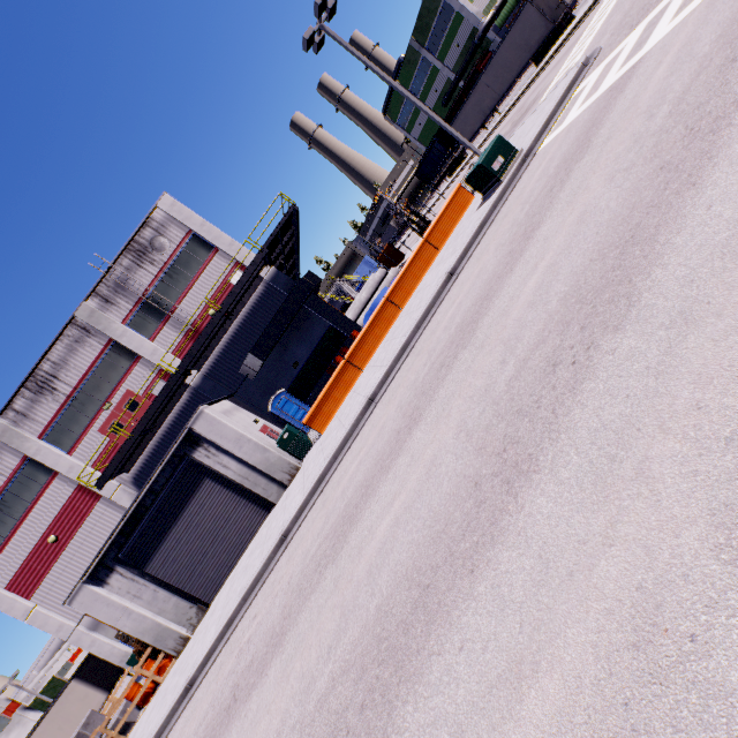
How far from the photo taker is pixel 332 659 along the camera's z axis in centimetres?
513

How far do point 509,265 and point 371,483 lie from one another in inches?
223

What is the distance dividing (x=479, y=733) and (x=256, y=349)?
69.2 ft

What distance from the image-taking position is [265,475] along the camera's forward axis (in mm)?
15773

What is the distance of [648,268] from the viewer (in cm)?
409

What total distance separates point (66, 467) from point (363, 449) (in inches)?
828

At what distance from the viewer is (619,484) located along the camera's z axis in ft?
9.51

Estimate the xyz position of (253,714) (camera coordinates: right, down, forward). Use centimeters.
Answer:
(-199, 594, 635)

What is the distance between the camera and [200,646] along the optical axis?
12484 mm

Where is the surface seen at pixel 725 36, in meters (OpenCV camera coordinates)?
(5.45, -5.08, 5.63)

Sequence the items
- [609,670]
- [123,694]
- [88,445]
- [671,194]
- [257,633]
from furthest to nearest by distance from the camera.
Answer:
[88,445]
[123,694]
[257,633]
[671,194]
[609,670]

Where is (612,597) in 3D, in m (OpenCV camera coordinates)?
(1.63, 1.53, 2.47)

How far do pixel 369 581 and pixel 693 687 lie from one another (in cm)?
423

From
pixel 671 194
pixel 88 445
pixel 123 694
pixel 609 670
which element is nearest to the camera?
pixel 609 670

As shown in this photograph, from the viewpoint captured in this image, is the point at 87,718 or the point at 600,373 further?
the point at 87,718

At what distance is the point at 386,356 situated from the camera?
525 inches

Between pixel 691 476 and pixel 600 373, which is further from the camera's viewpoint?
pixel 600 373

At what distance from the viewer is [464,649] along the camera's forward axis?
328cm

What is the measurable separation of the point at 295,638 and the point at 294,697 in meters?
1.22

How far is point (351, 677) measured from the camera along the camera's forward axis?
451cm

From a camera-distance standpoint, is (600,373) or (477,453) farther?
(477,453)

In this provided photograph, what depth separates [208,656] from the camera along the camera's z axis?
11031 millimetres

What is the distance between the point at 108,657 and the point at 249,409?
16.7 m
